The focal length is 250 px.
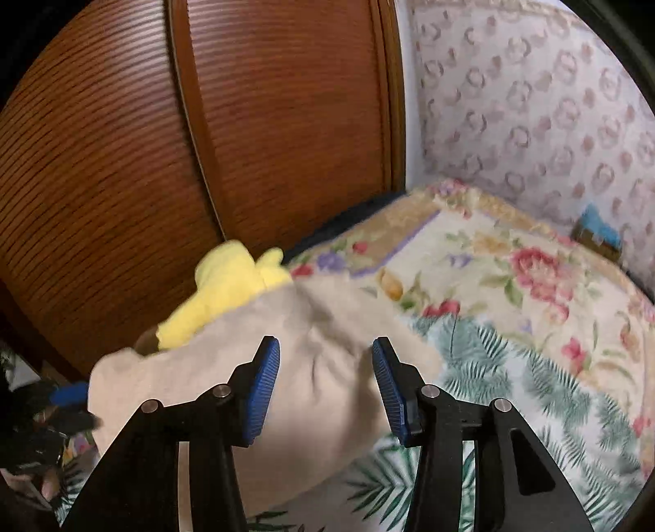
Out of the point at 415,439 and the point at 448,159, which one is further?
the point at 448,159

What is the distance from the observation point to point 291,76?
1.785 ft

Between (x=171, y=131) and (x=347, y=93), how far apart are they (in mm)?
552

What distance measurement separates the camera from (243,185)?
63.4cm

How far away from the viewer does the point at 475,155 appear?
133.0 centimetres

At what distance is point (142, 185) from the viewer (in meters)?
0.462

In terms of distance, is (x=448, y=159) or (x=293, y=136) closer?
(x=293, y=136)

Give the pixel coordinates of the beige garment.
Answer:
(218,348)

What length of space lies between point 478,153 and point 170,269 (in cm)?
173.6

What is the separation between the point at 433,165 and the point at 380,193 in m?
0.958

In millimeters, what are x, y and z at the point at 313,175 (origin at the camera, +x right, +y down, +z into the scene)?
(-43, -333, 764)

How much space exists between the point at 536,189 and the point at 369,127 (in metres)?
1.126

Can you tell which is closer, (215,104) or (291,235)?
(215,104)

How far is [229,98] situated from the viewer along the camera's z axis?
1.579 ft

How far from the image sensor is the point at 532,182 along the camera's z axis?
109.7 centimetres

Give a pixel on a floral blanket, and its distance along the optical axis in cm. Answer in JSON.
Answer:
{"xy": [511, 266], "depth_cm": 57.5}

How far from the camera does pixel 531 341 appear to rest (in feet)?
1.318

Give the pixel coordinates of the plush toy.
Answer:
[229, 282]

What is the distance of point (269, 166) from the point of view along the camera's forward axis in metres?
0.655

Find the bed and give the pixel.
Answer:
(552, 368)

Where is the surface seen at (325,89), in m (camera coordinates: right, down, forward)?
(-0.004, -0.585, 0.630)
